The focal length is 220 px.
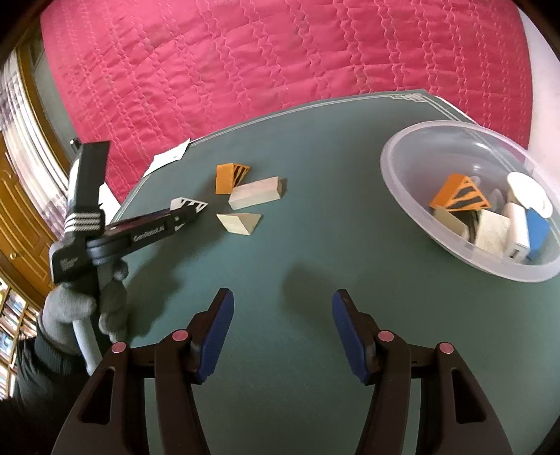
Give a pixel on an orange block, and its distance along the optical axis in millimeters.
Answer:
(228, 178), 285 millimeters

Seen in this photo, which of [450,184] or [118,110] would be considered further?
[118,110]

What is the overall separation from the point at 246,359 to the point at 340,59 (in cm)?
58.2

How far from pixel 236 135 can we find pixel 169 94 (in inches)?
11.09

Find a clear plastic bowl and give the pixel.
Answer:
(405, 151)

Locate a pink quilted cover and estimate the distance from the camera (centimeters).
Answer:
[281,59], 41.4 centimeters

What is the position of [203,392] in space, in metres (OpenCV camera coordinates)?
(-0.057, 0.122, 0.121)

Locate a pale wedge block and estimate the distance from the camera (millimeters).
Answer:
(240, 223), 213 millimeters

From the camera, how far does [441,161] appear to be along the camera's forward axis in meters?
0.195

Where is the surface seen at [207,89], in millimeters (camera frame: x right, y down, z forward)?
(-193, -370, 478)

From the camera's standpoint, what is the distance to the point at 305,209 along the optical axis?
0.220m

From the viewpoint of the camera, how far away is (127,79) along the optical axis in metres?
0.439

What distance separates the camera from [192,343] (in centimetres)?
6.8

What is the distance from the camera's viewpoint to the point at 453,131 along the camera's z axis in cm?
19.2

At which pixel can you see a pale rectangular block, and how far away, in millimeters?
[256,192], 241 millimeters

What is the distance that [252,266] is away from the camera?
0.191 meters

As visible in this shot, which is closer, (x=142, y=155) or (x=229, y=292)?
(x=229, y=292)

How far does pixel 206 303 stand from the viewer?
178 mm

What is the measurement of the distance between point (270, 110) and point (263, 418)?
1.930 ft

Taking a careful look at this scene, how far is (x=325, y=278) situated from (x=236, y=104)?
0.523 metres

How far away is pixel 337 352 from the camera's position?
0.391 ft

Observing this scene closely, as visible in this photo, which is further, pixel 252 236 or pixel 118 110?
pixel 118 110
